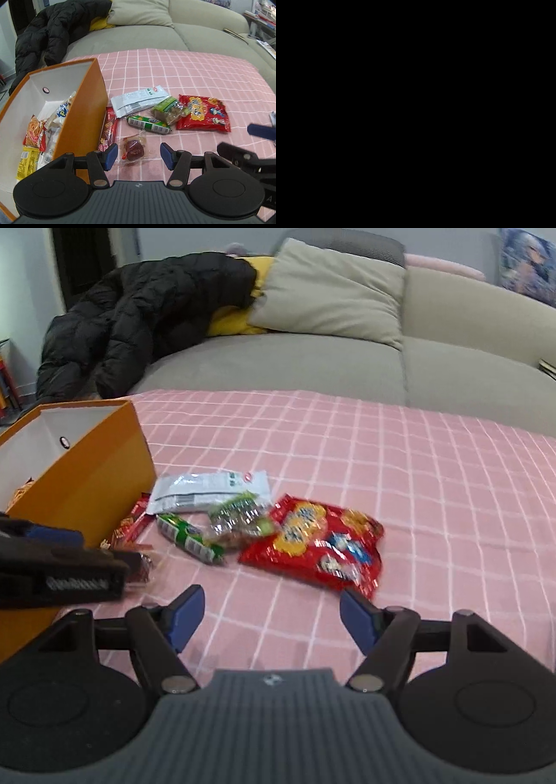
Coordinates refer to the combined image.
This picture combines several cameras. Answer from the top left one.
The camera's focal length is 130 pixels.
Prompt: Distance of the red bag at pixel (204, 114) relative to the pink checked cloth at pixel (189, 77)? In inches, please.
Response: 6.0 in

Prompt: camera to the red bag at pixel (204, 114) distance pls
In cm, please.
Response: 24.0 cm

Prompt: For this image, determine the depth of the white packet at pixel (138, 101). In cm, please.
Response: 28.0 cm

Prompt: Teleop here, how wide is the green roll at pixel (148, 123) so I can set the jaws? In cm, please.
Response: 2.5 cm

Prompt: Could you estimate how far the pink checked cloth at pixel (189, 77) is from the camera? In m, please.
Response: 0.347 m

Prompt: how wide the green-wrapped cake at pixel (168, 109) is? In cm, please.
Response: 5.9 cm

